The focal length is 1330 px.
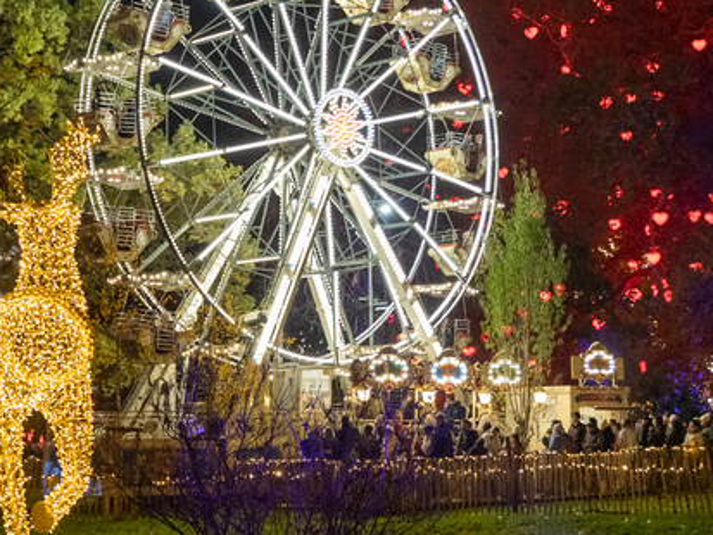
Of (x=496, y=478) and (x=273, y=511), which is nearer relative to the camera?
(x=273, y=511)

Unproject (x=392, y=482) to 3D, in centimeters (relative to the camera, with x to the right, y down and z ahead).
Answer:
(24, 145, 906)

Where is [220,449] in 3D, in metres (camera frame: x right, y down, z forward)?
(-0.93, 1.25, 9.05)

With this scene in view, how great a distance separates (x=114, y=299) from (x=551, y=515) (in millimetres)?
10062

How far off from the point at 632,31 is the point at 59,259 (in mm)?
29888

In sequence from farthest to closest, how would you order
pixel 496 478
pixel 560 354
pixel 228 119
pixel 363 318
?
pixel 363 318, pixel 560 354, pixel 228 119, pixel 496 478

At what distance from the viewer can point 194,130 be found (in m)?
29.3

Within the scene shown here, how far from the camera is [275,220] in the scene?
45557 millimetres

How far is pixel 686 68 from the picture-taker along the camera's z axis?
39786 mm

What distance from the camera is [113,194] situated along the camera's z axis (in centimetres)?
2949

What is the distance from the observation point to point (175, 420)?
10.4m

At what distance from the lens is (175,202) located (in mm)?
28830

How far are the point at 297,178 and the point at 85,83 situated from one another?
16.1ft

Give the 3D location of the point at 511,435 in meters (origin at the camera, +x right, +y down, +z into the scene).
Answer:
(3.12, 3.40, 27.30)

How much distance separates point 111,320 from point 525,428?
950cm

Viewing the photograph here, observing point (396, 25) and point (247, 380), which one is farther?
point (396, 25)

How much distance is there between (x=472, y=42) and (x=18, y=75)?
9809 mm

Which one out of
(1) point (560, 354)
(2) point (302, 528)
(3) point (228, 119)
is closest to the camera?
(2) point (302, 528)

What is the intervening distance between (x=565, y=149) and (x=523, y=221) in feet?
15.0

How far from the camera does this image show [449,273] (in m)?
29.7

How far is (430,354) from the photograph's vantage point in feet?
92.2

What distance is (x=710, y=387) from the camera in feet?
142

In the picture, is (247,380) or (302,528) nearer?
(302,528)
